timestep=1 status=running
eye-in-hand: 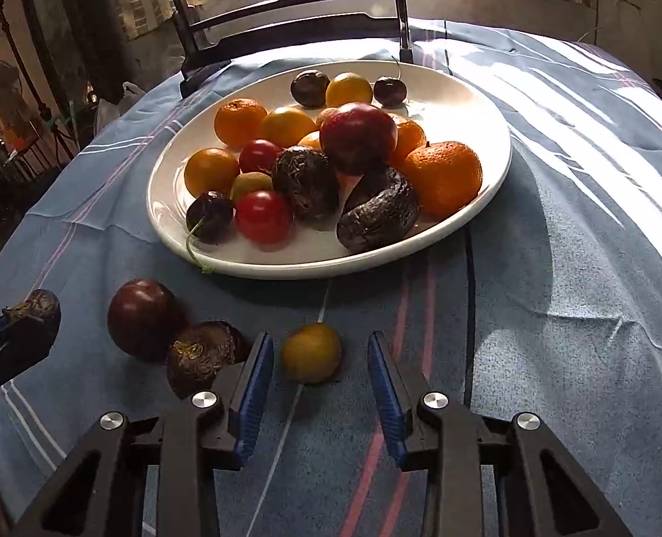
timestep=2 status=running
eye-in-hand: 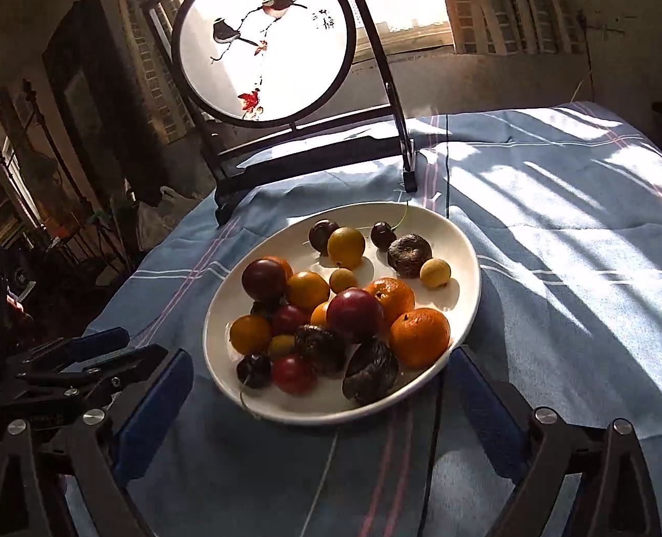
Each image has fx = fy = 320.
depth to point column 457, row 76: 88.3 cm
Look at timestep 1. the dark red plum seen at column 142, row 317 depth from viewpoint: 12.9 cm
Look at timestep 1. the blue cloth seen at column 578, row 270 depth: 12.7 cm
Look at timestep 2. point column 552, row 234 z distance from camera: 27.2 cm
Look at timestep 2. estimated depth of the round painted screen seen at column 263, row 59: 40.8 cm
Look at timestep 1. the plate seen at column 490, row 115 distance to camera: 17.8 cm
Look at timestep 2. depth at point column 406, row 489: 15.8 cm
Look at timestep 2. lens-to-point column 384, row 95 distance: 102.5 cm
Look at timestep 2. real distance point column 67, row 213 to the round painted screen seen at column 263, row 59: 258.1 cm
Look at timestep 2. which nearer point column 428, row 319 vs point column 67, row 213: point column 428, row 319
